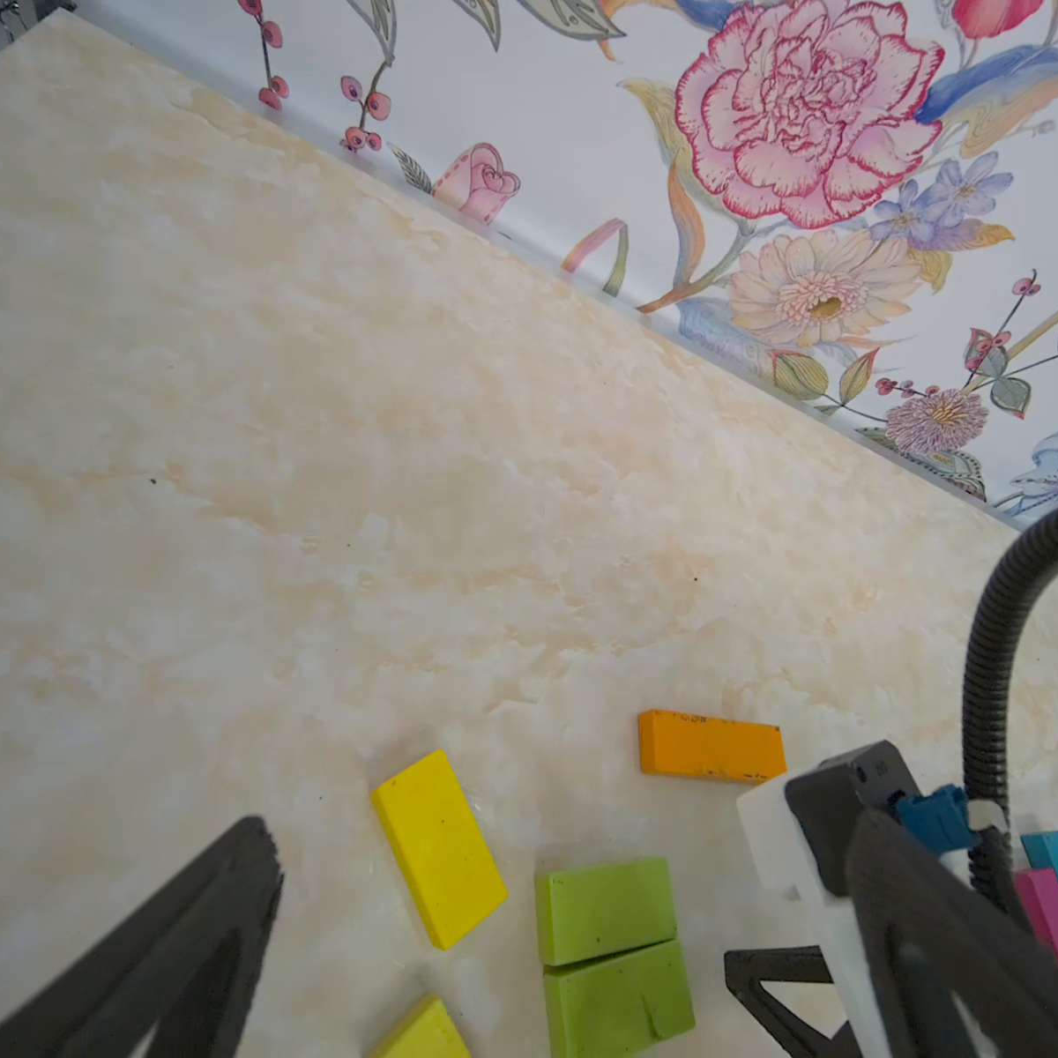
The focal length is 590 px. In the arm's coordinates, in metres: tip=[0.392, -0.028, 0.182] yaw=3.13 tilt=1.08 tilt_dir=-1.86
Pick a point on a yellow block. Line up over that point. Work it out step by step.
Yellow block: pixel (429, 824)
Where the gripper would land: (362, 880)
Error right in the picture ≈ 0.020 m
Error up in the picture ≈ 0.017 m
Picture right, in the arm's axes = (cos(yaw), sin(yaw)) = (cos(3.13), sin(3.13)) = (-1.000, 0.012)
Picture up, in the arm's axes = (-sin(yaw), cos(yaw)) = (-0.012, -1.000)
Move = error right × picture right + error up × picture up = 0.020 × (-1.000, 0.012) + 0.017 × (-0.012, -1.000) = (-0.020, -0.017) m
New position = tip + move = (0.392, -0.028) + (-0.020, -0.017) = (0.372, -0.045) m
Length of the move = √((-0.020)² + (-0.017)²) = 0.026 m
Lined up before the move (within 0.02 m)? 0.026 ≥ 0.02, so no
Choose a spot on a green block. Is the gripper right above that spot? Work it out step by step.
Green block: pixel (617, 1001)
Where the gripper would land: (362, 880)
Error right in the picture ≈ 0.103 m
Error up in the picture ≈ -0.039 m
Picture right, in the arm's axes = (cos(yaw), sin(yaw)) = (cos(3.13), sin(3.13)) = (-1.000, 0.012)
Picture up, in the arm's axes = (-sin(yaw), cos(yaw)) = (-0.012, -1.000)
Move = error right × picture right + error up × picture up = 0.103 × (-1.000, 0.012) + (-0.039) × (-0.012, -1.000) = (-0.103, 0.040) m
New position = tip + move = (0.392, -0.028) + (-0.103, 0.040) = (0.289, 0.012) m
Length of the move = √((-0.103)² + 0.040²) = 0.110 m
Lined up (within 0.02 m)? 0.110 ≥ 0.02, so no
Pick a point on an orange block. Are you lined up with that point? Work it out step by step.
Orange block: pixel (694, 747)
Where the gripper would land: (362, 880)
Error right in the picture ≈ 0.151 m
Error up in the picture ≈ 0.056 m
Picture right, in the arm's axes = (cos(yaw), sin(yaw)) = (cos(3.13), sin(3.13)) = (-1.000, 0.012)
Picture up, in the arm's axes = (-sin(yaw), cos(yaw)) = (-0.012, -1.000)
Move = error right × picture right + error up × picture up = 0.151 × (-1.000, 0.012) + 0.056 × (-0.012, -1.000) = (-0.152, -0.054) m
New position = tip + move = (0.392, -0.028) + (-0.152, -0.054) = (0.240, -0.082) m
Length of the move = √((-0.152)² + (-0.054)²) = 0.161 m
Lined up (within 0.02 m)? 0.161 ≥ 0.02, so no
